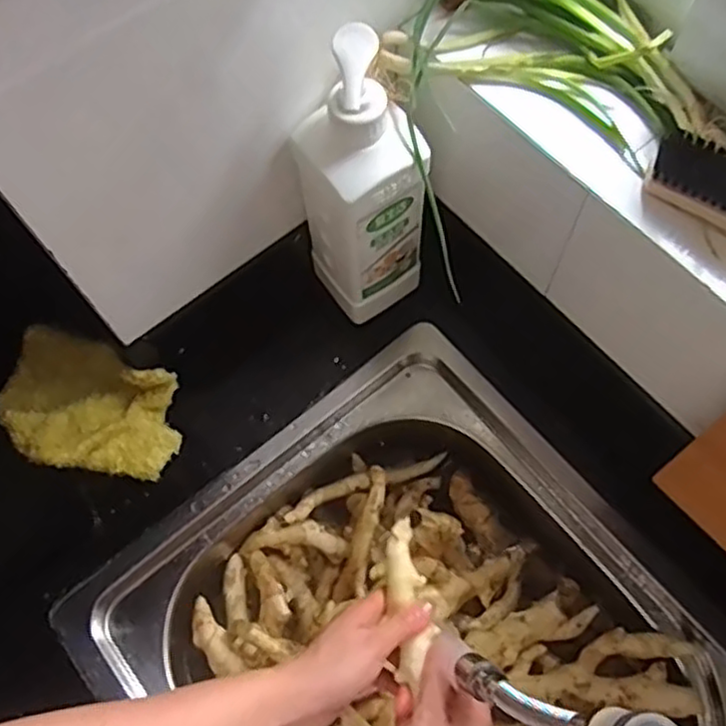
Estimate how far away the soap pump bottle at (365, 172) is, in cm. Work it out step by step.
Edges: (334, 35), (384, 310)
True span ≈ 21.7 cm
Span in the image = √((384 − 334)² + (310 − 35)²) = 280 px
Focal length ≈ 710 px
Distance = focal length × true span / span in the image = 710 × 21.7 / 280 = 55.0 cm
